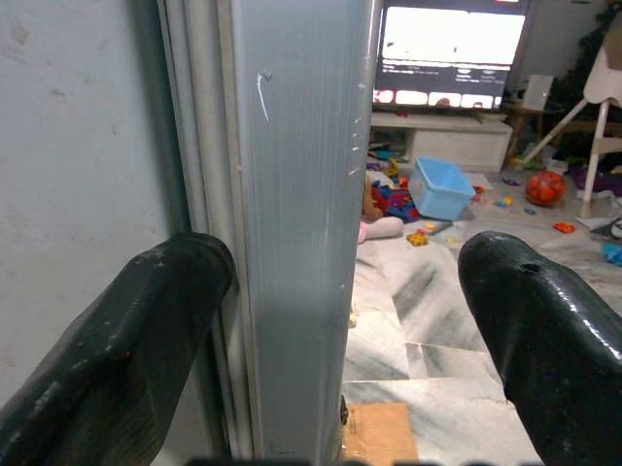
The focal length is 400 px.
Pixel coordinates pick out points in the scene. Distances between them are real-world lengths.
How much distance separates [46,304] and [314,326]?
0.225 feet

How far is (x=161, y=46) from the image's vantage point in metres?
0.08

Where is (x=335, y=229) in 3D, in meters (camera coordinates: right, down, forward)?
(0.006, -0.001, 0.092)

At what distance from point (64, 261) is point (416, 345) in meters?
1.17

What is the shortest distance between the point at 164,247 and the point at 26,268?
0.137ft

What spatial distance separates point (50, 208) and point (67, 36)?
0.124 ft

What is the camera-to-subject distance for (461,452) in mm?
891

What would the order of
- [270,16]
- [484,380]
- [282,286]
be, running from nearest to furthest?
1. [270,16]
2. [282,286]
3. [484,380]

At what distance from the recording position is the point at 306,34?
2.80 inches

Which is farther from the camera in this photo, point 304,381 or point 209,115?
point 304,381

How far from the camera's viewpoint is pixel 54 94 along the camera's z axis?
7.9 centimetres

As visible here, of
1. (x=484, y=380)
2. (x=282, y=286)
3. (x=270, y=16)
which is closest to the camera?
(x=270, y=16)

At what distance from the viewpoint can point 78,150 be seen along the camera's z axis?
0.08 m

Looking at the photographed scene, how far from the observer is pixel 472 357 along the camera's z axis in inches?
44.22

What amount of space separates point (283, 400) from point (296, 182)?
0.07 metres

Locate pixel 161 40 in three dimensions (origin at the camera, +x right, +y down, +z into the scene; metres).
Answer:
(-0.030, -0.039, 0.080)

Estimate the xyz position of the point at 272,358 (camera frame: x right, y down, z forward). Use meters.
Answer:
(-0.011, 0.035, 0.109)

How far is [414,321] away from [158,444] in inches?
48.96

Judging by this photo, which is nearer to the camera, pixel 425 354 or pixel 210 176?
pixel 210 176

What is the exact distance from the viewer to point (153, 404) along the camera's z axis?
66 millimetres

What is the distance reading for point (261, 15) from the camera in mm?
70

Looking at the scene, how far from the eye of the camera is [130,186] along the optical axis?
0.293 feet

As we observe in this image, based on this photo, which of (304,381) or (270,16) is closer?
(270,16)
